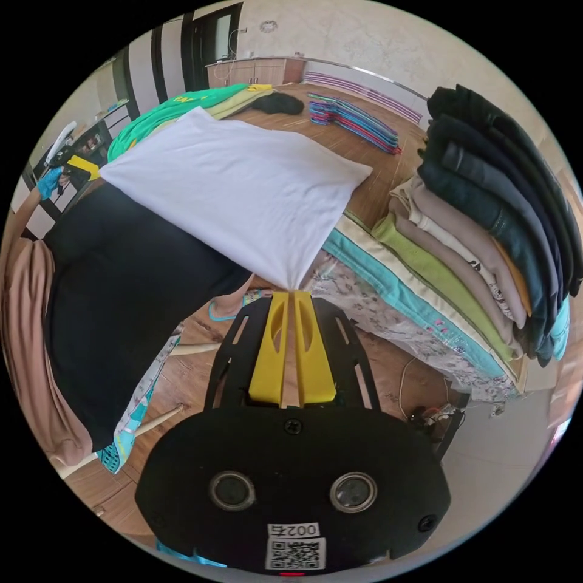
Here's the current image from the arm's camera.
Quick one: depth of the surface at column 424, row 292 in cm? No need to be exact. Write numbers in words. Answer: Thirty-one centimetres.
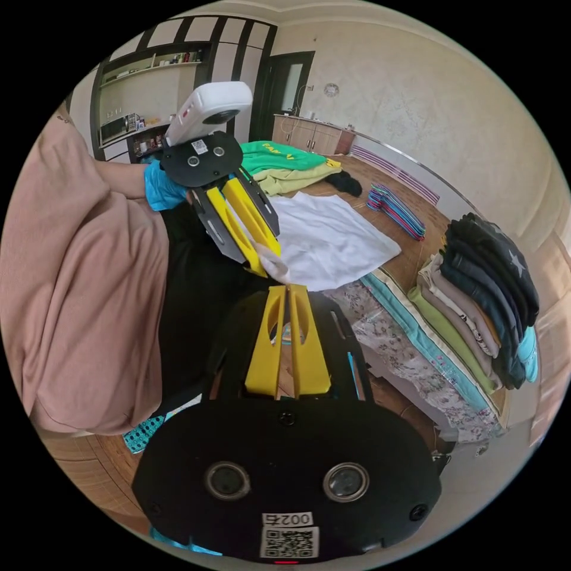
Quick one: depth of the surface at column 419, row 282 in cm? No need to be exact. Write numbers in words. Answer: Forty-six centimetres.
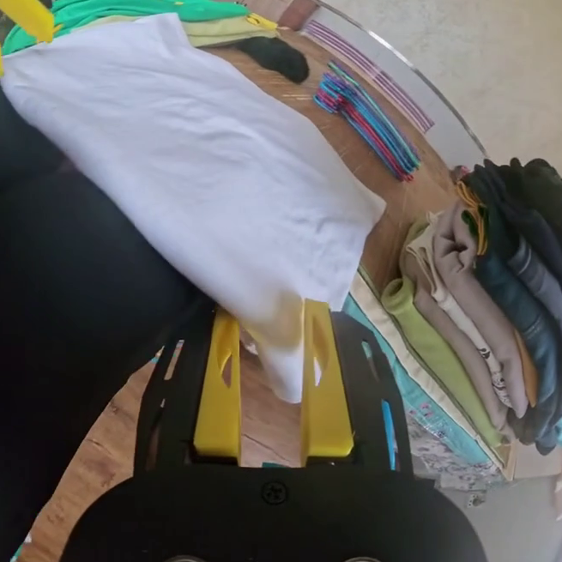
Quick one: depth of the surface at column 446, row 188 in cm? No need to be exact. Write numbers in words. Answer: One hundred twenty centimetres.
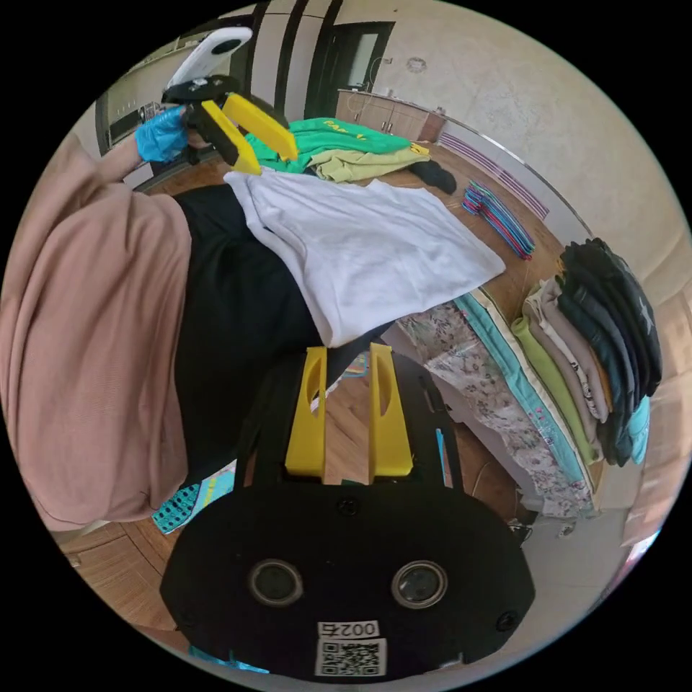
Quick one: depth of the surface at column 259, row 515 in cm? No need to be exact. Write numbers in words. Answer: Four centimetres.
